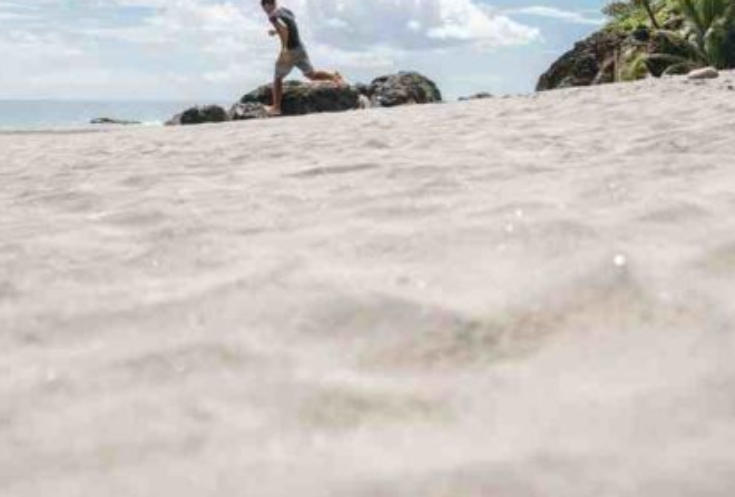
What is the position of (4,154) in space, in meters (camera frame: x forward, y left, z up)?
(6.88, 2.94, 0.76)

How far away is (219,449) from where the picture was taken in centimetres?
127

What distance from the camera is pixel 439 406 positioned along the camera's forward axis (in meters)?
1.37

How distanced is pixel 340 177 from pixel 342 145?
4.99 feet

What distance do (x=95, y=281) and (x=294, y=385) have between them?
89cm

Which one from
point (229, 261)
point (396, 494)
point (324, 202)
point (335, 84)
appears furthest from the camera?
point (335, 84)

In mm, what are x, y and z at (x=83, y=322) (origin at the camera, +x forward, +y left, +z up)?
(1855, 615, -159)

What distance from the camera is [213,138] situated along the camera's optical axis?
22.1ft

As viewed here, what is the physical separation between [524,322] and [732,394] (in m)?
0.45

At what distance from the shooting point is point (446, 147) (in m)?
4.40

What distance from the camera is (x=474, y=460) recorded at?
3.90ft

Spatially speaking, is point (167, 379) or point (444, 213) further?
point (444, 213)

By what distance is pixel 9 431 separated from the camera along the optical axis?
1371 millimetres

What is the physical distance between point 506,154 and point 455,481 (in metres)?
2.87

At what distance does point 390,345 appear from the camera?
1610 mm

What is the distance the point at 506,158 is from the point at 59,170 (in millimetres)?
2620

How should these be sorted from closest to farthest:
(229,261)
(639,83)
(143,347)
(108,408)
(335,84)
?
(108,408) < (143,347) < (229,261) < (639,83) < (335,84)

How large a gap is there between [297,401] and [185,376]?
245 mm

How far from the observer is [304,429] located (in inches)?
51.6

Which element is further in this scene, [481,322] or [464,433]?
[481,322]

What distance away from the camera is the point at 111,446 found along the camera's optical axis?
1.30m

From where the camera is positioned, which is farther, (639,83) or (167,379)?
(639,83)

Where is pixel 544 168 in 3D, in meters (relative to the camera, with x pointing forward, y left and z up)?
(3.28, -0.69, 0.31)
